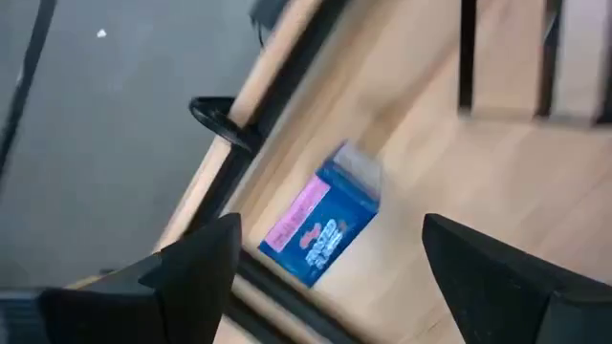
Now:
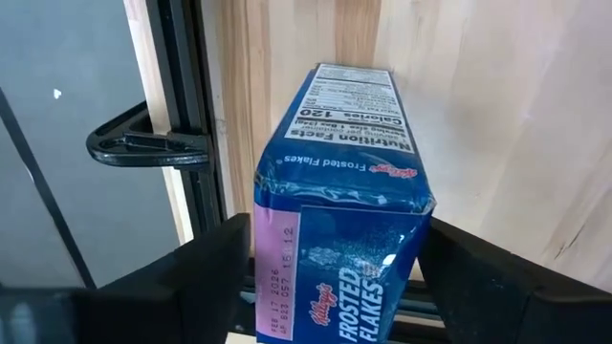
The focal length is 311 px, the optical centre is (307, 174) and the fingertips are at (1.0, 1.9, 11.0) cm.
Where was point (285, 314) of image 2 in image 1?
[288, 234]
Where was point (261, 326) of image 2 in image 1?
[271, 235]
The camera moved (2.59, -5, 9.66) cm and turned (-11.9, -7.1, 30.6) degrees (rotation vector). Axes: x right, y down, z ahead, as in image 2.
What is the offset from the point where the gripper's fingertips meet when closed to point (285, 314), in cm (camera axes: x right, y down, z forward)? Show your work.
In image 1: (288, 234)
Lens distortion: small
Corrected for the turn = (288, 234) rotated by (11.9, 7.1, -30.6) degrees = (341, 163)
Shift in y = 163 - 314 = -151 px
Pixels from centre = 163 - 174 = -11 px
Depth = (focal length × move down - pixels from centre × move ahead) / shift = (311 × (-5) - (-11) × 9.66) / (-151) = (-1555 - (-106.26)) / (-151) = -1448.74 / (-151) = 9.6 cm
Right of the camera = (x - centre x) × depth / focal length = (285 - 307) × 9.6 / 311 = -0.7 cm
Down from the camera = (y - centre y) × depth / focal length = (314 - 174) × 9.6 / 311 = 4.3 cm
Offset = (right, down, depth) - fingertips = (-0.7, 4.3, 9.6) - (1.0, 1.9, 11.0) = (-1.7, 2.4, -1.4) cm
Would closing now pinch that exact spot? no
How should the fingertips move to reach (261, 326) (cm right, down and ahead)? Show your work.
In image 1: (271, 235)
Lens distortion: small
Corrected for the turn = (271, 235) rotated by (11.9, 7.1, -30.6) degrees = (327, 172)
Shift in y = 172 - 326 = -154 px
Pixels from centre = 172 - 174 = -2 px
Depth = (focal length × move down - pixels from centre × move ahead) / shift = (311 × (-5) - (-2) × 9.66) / (-154) = (-1555 - (-19.32)) / (-154) = -1535.68 / (-154) = 10.0 cm
Right of the camera = (x - centre x) × depth / focal length = (261 - 307) × 10.0 / 311 = -1.5 cm
Down from the camera = (y - centre y) × depth / focal length = (326 - 174) × 10.0 / 311 = 4.9 cm
Offset = (right, down, depth) - fingertips = (-1.5, 4.9, 10.0) - (1.0, 1.9, 11.0) = (-2.5, 3.0, -1.0) cm
Would closing now pinch that exact spot? no
